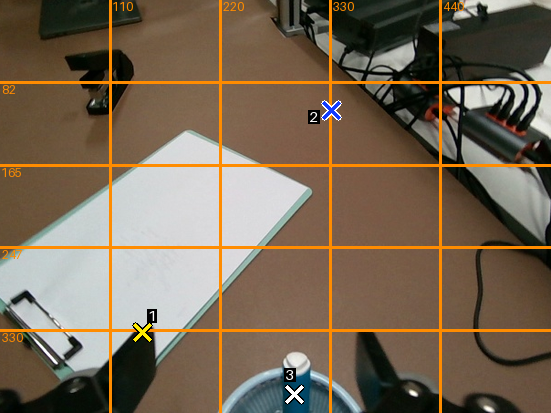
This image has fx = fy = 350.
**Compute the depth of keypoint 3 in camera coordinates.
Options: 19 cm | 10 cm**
19 cm

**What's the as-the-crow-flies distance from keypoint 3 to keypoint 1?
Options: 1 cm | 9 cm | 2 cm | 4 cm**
9 cm

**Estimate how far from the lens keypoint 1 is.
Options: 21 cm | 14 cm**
14 cm

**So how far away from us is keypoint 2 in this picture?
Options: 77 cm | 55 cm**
55 cm

